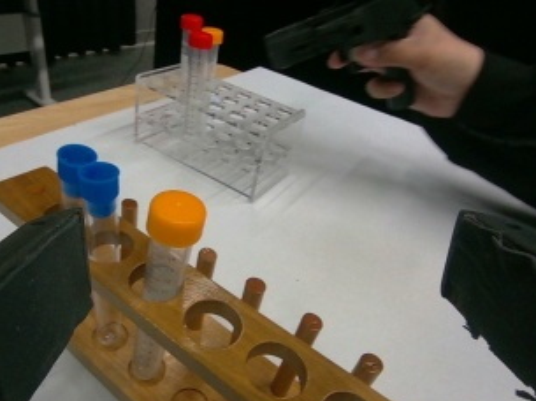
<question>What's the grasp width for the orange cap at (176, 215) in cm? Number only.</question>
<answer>2.0</answer>
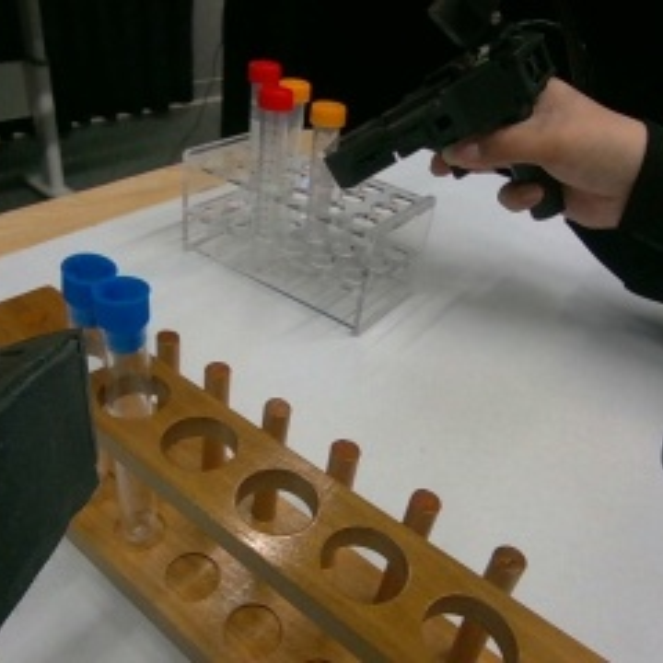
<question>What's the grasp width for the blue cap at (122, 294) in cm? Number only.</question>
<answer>1.4</answer>
